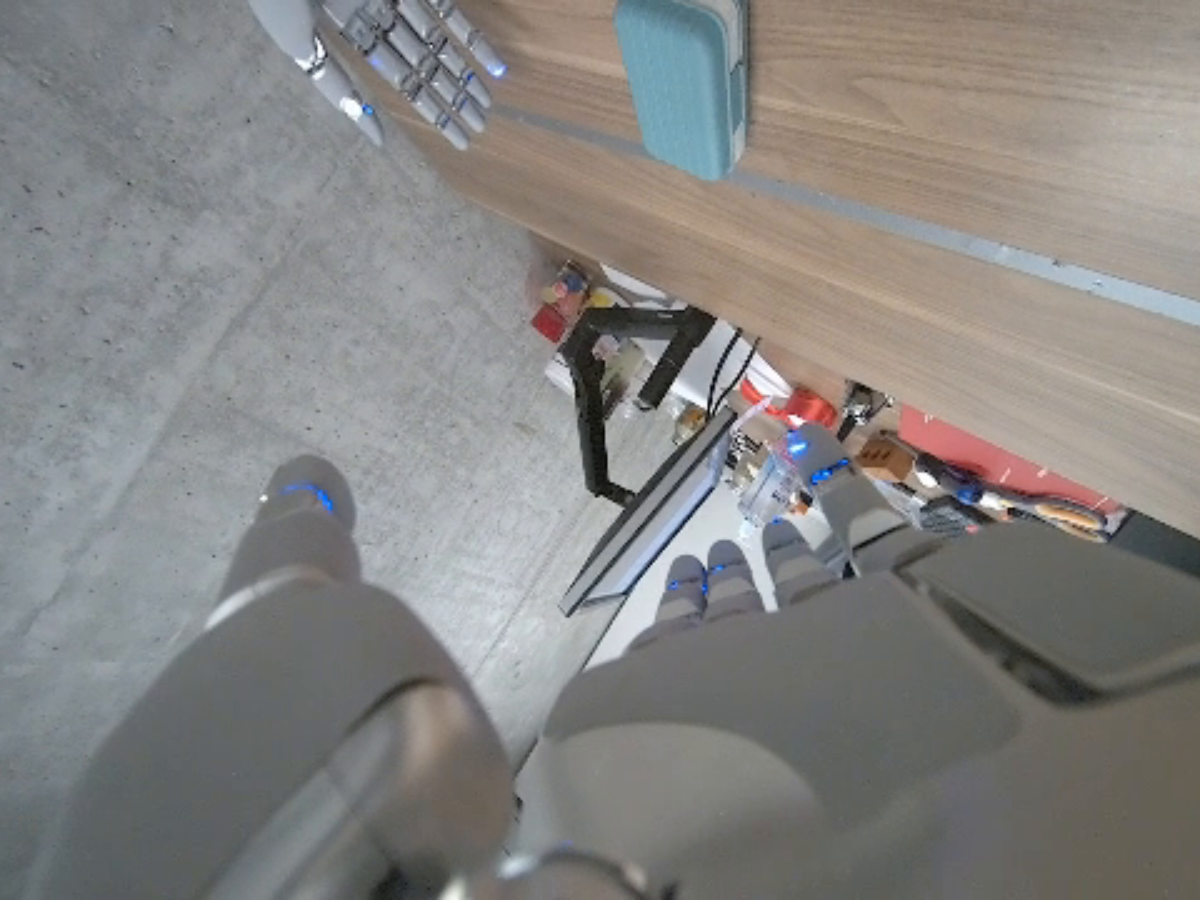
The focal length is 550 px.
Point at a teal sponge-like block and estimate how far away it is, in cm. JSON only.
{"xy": [683, 73], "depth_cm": 34.2}
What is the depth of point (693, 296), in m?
0.736
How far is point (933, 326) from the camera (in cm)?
46.9
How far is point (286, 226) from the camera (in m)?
0.856
